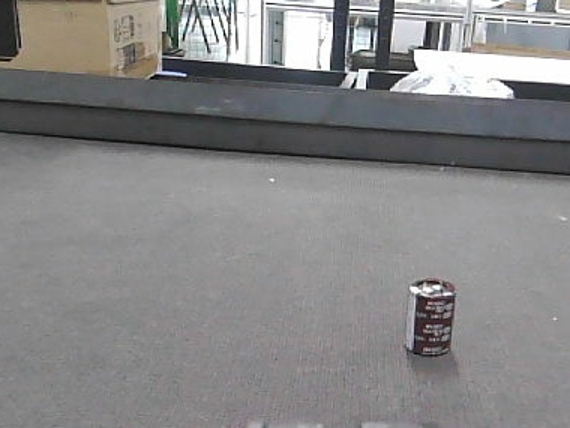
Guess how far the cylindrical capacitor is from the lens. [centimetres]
~46 cm.
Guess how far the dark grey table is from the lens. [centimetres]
~49 cm.
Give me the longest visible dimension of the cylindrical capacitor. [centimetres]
~5 cm.
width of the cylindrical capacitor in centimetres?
~3 cm.
